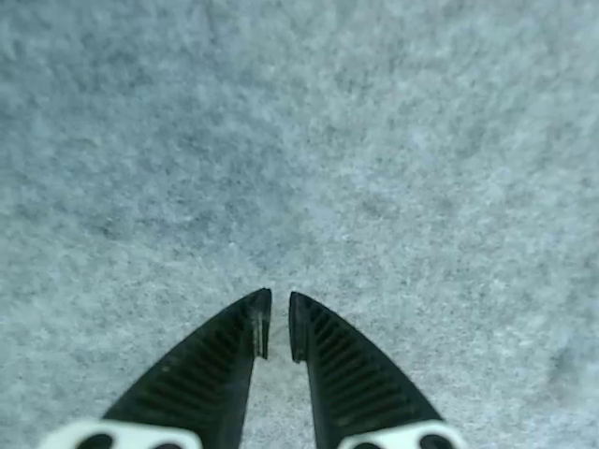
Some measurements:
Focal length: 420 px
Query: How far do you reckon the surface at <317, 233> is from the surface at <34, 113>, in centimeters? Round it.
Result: 9 centimeters
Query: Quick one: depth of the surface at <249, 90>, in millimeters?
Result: 111 millimeters
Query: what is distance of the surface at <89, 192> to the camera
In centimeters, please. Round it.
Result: 12 centimeters
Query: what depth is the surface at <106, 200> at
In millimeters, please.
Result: 125 millimeters
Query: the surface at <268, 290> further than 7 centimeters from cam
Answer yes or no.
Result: Yes
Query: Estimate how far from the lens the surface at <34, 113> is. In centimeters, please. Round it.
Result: 12 centimeters
